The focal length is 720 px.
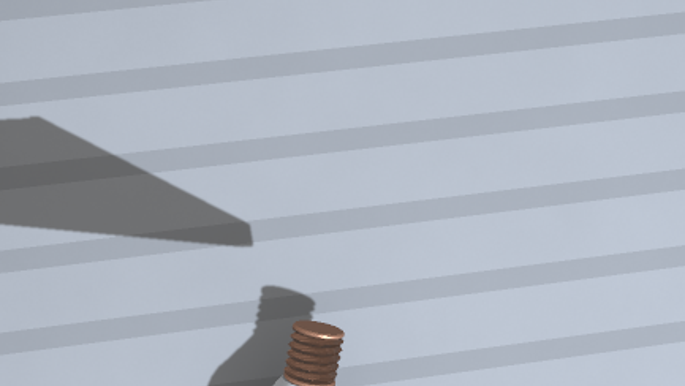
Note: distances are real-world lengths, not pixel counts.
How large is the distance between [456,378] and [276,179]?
7.6cm

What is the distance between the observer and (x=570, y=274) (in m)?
0.20

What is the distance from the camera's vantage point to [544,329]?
0.675ft

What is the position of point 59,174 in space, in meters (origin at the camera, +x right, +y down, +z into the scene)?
(-0.075, -0.005, 0.189)

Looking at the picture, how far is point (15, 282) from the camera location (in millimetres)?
190

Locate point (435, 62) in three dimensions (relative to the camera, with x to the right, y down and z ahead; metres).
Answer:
(0.026, -0.036, 0.198)

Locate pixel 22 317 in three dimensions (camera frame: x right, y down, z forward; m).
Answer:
(-0.086, 0.033, 0.191)

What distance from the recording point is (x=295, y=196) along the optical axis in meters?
0.20

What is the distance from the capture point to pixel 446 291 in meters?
0.20

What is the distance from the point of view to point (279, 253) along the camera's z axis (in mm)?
197

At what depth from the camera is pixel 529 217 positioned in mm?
203

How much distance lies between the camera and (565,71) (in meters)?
0.20

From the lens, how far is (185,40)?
0.19 m

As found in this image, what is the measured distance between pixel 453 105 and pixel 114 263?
102 millimetres
